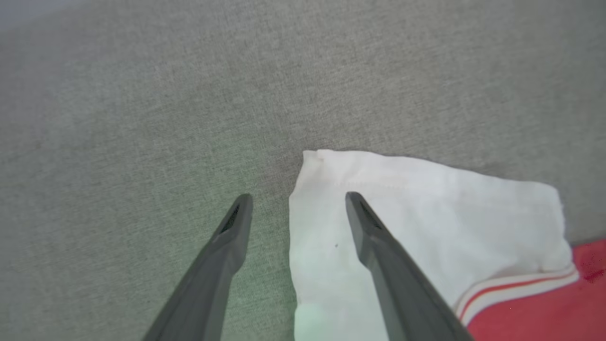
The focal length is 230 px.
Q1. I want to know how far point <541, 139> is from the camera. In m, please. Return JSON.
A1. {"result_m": 0.156}

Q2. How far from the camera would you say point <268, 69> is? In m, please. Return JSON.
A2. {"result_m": 0.155}

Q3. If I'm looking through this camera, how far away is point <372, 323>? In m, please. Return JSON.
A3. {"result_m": 0.137}

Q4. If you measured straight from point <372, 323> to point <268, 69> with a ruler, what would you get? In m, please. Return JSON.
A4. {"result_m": 0.173}

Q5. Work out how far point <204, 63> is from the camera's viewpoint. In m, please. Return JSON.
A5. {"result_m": 0.155}

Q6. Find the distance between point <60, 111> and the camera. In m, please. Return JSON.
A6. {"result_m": 0.155}

